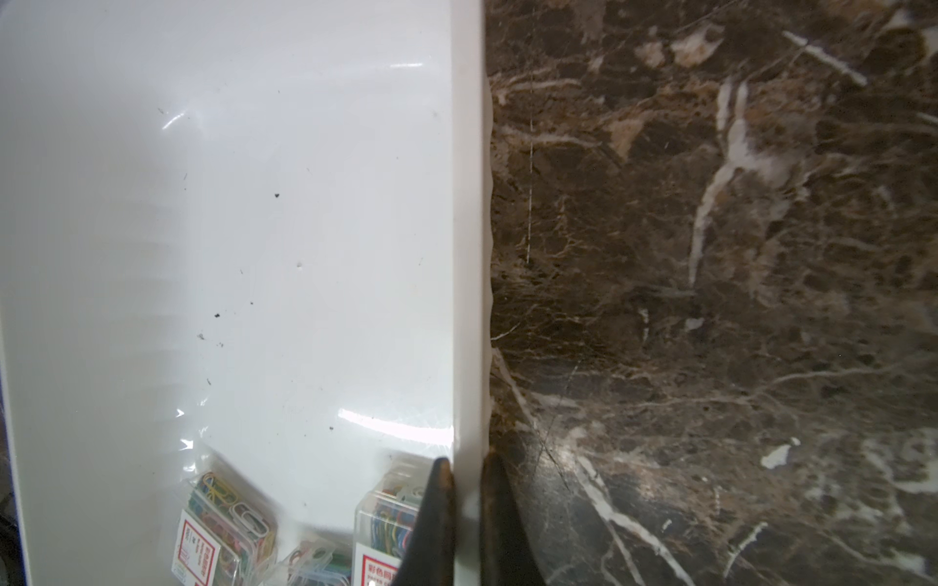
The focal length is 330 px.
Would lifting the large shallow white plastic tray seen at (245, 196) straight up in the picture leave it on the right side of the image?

no

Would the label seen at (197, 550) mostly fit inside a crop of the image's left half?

yes

